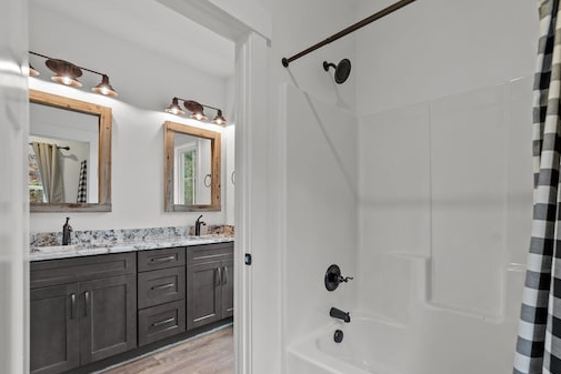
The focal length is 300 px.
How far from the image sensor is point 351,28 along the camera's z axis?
1.44 metres

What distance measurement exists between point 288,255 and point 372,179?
33.6 inches

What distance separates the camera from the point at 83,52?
2716mm

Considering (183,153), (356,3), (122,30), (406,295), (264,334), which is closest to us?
(264,334)

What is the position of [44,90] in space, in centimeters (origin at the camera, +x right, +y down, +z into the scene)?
(-176, -72, 254)

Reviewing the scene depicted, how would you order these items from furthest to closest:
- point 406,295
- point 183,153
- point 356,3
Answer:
point 183,153
point 356,3
point 406,295

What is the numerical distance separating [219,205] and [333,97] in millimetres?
2007

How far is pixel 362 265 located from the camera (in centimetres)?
202

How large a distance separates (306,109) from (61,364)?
221 centimetres

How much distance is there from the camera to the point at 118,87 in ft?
9.48

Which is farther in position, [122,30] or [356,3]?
[122,30]

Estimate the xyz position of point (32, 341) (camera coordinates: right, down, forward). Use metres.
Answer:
(-1.46, 0.93, 1.90)

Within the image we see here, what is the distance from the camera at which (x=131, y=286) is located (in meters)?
2.33

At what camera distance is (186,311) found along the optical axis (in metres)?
2.60

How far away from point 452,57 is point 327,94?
0.76 metres

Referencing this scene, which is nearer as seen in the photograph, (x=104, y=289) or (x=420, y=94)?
(x=420, y=94)

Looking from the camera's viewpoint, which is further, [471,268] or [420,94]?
[420,94]

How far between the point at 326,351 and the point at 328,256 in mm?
528

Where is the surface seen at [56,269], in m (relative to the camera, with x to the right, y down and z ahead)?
(-1.41, 0.53, 2.04)

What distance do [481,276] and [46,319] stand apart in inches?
102

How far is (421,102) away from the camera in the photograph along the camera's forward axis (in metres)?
1.82

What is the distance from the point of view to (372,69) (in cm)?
211

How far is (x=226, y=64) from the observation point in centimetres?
330
